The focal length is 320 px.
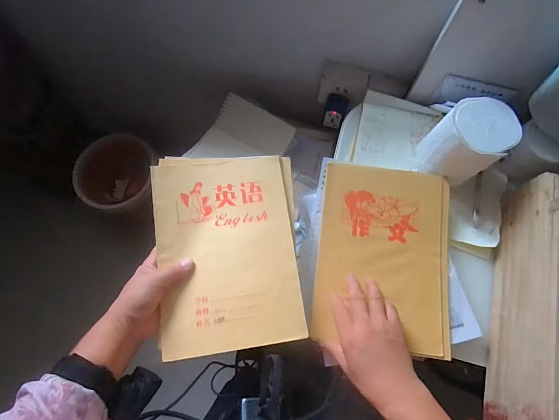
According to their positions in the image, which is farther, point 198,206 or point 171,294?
point 198,206

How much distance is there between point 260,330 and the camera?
41.2 centimetres

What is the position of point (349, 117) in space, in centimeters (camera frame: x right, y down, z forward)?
(12.1, -16.0, 56.2)

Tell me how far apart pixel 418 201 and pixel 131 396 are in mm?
453

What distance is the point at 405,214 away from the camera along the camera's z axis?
48.1 cm

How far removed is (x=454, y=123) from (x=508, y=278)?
0.752 feet

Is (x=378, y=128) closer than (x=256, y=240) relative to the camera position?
No

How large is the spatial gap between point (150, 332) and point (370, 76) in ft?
1.828

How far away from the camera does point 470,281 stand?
0.511 m

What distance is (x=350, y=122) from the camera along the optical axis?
0.559 m

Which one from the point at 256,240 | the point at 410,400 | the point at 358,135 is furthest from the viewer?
the point at 358,135

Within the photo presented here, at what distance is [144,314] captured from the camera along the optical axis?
15.42 inches

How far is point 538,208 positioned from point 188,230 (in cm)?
46.9

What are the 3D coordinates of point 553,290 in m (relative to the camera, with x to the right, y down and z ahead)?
(0.320, 0.094, 0.378)

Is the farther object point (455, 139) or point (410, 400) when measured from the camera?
point (455, 139)

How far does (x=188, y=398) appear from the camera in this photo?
26.55 inches

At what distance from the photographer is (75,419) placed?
0.313 m

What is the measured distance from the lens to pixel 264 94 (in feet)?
2.432

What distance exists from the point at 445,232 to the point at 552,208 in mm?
127

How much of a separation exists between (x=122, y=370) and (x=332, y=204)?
0.339 m

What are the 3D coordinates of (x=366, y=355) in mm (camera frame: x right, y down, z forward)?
(98, 164, 366)

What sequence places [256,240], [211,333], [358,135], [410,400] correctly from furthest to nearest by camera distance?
[358,135] > [256,240] > [211,333] > [410,400]

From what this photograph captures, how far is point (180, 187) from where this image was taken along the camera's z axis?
17.98 inches
